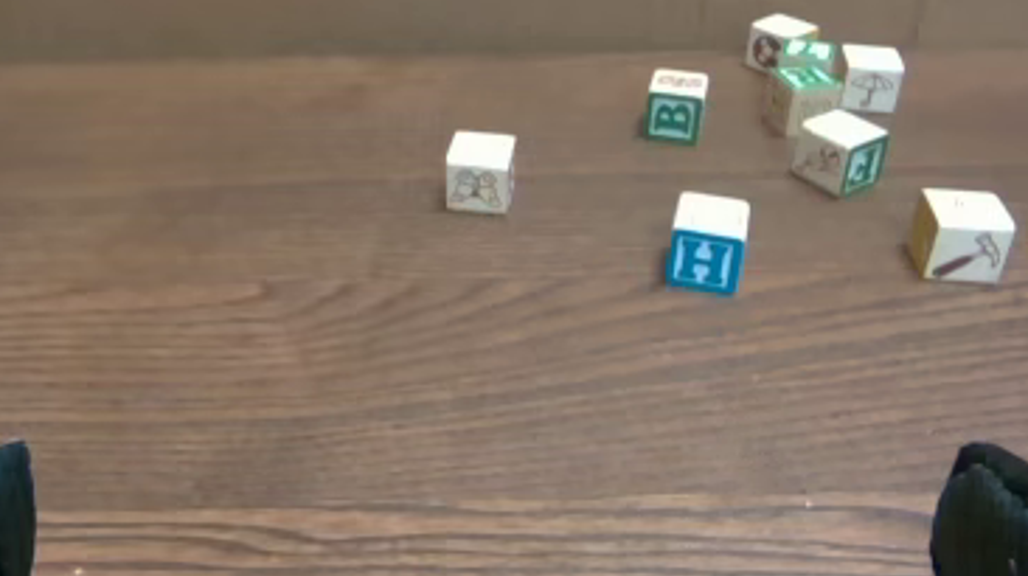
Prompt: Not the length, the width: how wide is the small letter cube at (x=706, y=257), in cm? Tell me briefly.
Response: Roughly 3.0 cm.

